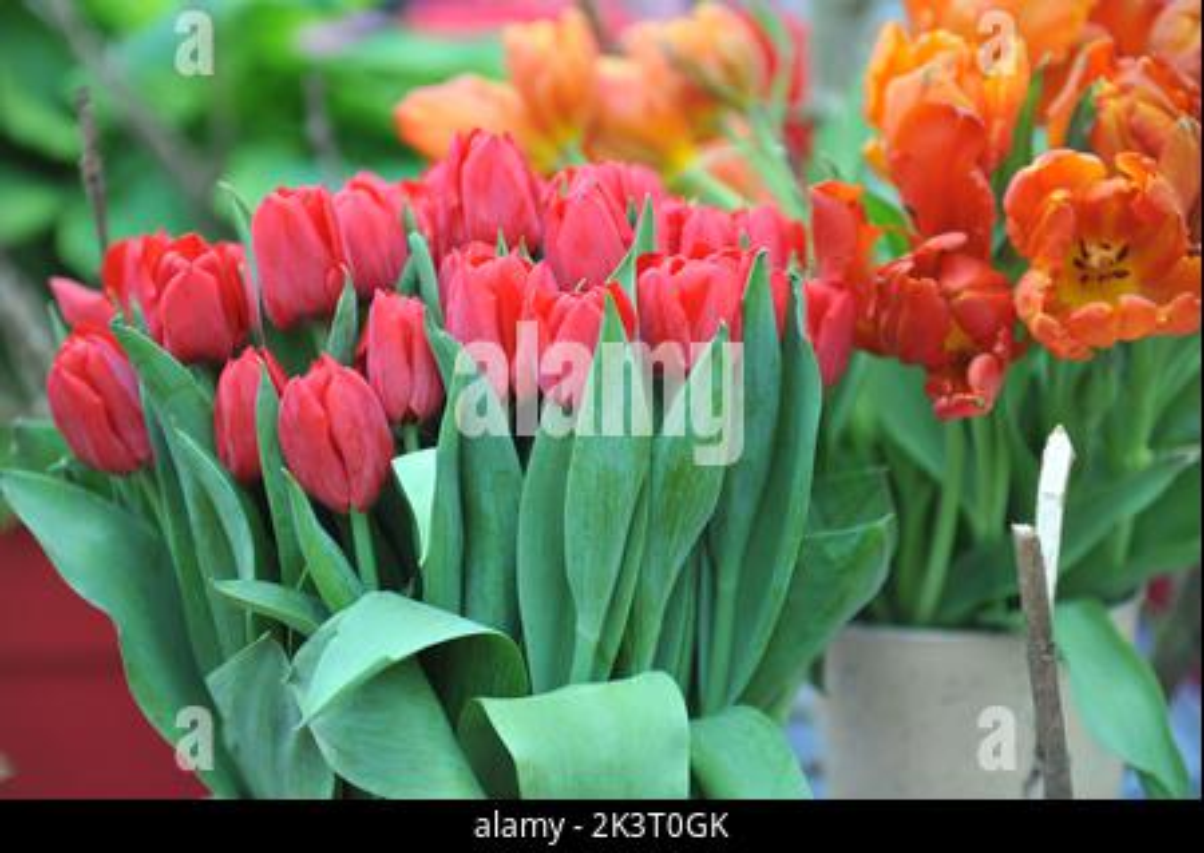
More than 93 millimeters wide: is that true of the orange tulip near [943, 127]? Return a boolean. false
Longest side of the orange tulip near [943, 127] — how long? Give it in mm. 91 millimeters
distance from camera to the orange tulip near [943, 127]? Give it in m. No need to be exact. 1.21 meters
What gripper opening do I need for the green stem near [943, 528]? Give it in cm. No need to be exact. 1 centimeter
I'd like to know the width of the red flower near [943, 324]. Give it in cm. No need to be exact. 7 centimeters
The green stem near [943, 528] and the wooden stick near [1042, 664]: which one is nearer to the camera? the wooden stick
